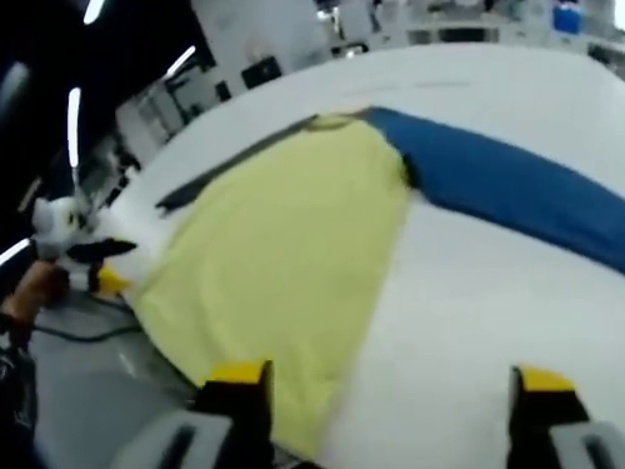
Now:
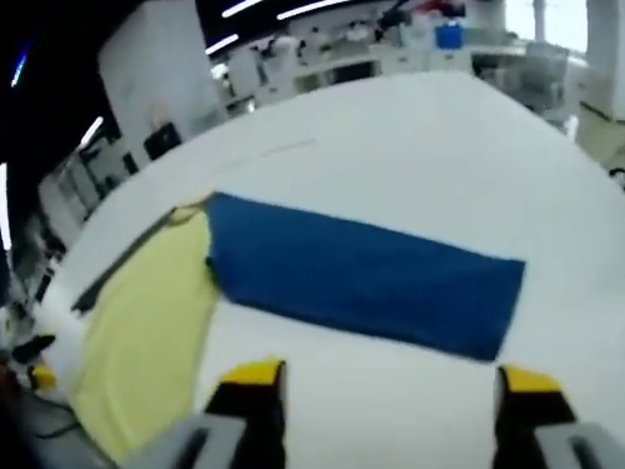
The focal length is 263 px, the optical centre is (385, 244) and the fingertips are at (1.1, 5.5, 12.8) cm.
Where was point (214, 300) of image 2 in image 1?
[406, 200]
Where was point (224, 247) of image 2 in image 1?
[406, 151]
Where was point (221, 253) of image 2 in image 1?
[406, 156]
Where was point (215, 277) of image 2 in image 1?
[411, 175]
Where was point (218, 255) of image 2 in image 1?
[404, 157]
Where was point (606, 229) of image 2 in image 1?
out of view
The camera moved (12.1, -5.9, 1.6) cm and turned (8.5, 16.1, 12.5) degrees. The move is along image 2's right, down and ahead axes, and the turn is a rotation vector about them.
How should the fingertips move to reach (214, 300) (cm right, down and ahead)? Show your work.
Match in image 1: (406, 200)
Lens distortion: too large to triangulate
Depth by eye ≈ 21.9 cm
Right of the camera ≈ -17.2 cm
Down from the camera ≈ 5.6 cm
From the fingertips = (right, down, depth) − fingertips = (-17.2, 5.6, 21.9) − (1.1, 5.5, 12.8) = (-18.3, 0.1, 9.1) cm
Between the fingers? no
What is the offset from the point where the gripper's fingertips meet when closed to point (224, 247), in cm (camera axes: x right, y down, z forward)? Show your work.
Match in image 1: (406, 151)
Lens distortion: too large to triangulate
Depth by eye ≈ 27.1 cm
Right of the camera ≈ -19.2 cm
Down from the camera ≈ 0.3 cm
From the fingertips = (right, down, depth) − fingertips = (-19.2, 0.3, 27.1) − (1.1, 5.5, 12.8) = (-20.3, -5.2, 14.3) cm
Between the fingers? no
